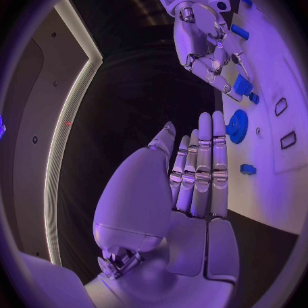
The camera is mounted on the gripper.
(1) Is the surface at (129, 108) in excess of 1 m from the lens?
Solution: nope
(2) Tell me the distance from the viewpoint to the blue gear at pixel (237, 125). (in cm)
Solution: Somewhere near 14.3 cm.
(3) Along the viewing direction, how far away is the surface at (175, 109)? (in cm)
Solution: It's roughly 66.1 cm from the lens.
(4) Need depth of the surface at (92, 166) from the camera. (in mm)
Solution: Roughly 712 mm.
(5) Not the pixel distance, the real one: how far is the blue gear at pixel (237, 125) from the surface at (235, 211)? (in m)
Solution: Roughly 0.150 m.
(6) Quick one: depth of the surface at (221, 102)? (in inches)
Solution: 8.9 in from the camera.
